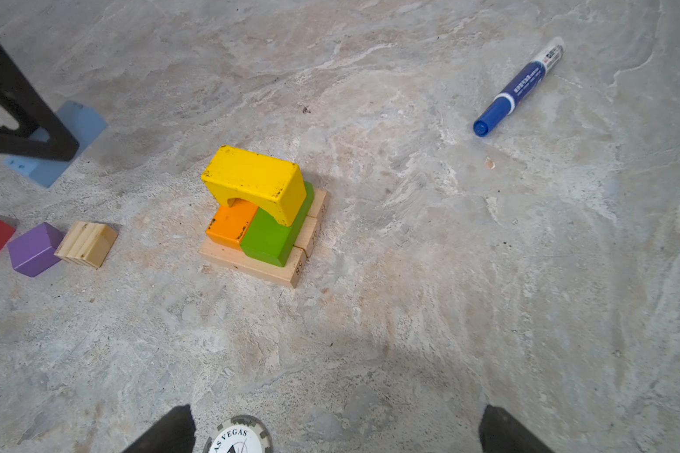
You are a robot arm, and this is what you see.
A tight bounding box around the purple cube seen at column 32, row 248 must grow to also include the yellow arch. Which side edge has to be pushed outward, the left or right one?
Answer:
right
Because of the striped wooden cube seen at column 87, row 244, which side of the frame is the safe lane, left or right?
Answer:
right
In standard image pixel coordinates, would the check x(the yellow arch) > x(the striped wooden cube seen at column 87, row 244) pass?
Answer:
yes
If you edit the photo so the green bar seen at column 270, row 235 and the purple cube seen at column 32, row 248 trade places, would the purple cube seen at column 32, row 248 then be on the left or right of the green bar seen at column 270, row 235?
Answer:
right
